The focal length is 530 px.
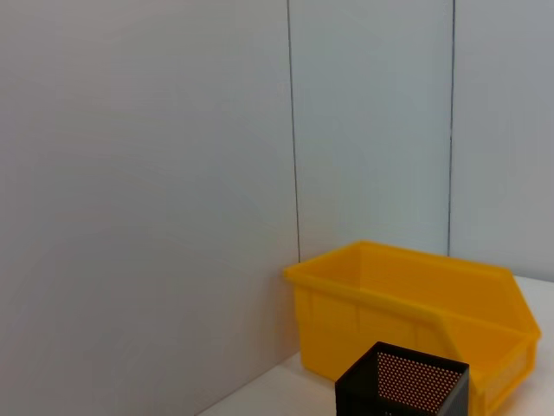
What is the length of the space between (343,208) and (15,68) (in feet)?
1.369

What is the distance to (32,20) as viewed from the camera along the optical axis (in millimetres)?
368

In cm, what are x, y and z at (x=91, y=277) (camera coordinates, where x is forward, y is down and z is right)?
(42.1, 5.3, -14.3)

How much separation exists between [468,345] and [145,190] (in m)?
0.370

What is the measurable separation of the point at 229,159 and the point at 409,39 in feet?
1.256

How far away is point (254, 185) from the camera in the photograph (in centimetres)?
54.5

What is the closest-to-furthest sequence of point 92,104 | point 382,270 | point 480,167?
point 92,104, point 382,270, point 480,167

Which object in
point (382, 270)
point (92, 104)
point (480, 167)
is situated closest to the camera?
point (92, 104)

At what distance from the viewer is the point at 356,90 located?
664 millimetres

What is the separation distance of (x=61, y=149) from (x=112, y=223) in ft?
0.233

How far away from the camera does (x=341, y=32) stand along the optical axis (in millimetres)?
629

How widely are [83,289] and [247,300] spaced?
0.186 meters

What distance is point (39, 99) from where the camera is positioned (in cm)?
37.8

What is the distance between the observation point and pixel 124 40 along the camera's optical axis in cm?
42.0

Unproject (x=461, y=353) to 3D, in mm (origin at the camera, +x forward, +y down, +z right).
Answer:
(567, 152, 203)

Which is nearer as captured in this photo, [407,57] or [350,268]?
[350,268]

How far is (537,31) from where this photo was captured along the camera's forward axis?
764 mm

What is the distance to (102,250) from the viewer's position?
0.425m

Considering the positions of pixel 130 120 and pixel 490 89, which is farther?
pixel 490 89

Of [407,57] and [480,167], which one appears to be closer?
[407,57]

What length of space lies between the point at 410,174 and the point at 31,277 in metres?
0.567

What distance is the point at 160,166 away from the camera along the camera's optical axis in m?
0.457

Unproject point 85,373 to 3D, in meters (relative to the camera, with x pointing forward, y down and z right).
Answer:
(0.427, 0.131, -0.149)
